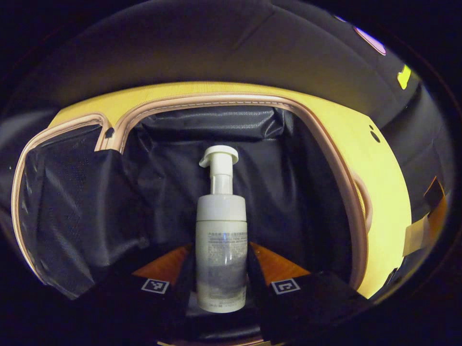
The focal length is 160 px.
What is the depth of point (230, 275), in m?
0.097
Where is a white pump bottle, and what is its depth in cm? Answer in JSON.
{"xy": [221, 226], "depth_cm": 11.3}
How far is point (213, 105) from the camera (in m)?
0.164
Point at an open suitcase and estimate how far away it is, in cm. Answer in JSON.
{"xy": [338, 158], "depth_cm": 12.8}
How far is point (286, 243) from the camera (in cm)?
15.9
